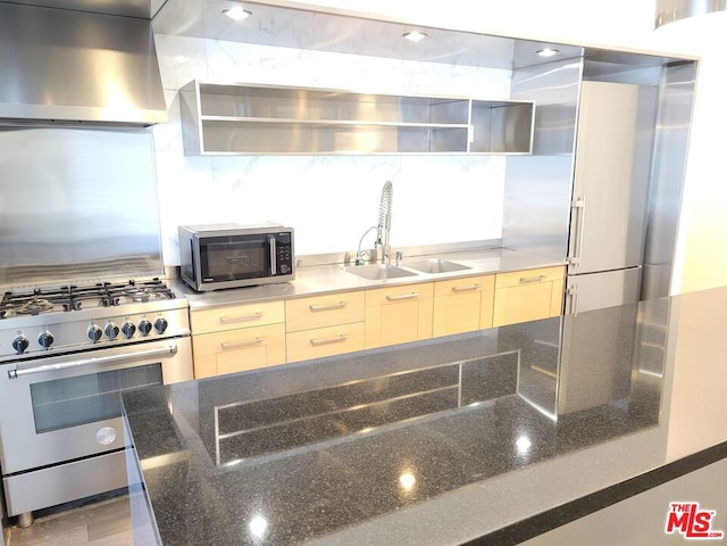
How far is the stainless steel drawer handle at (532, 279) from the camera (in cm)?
343.4
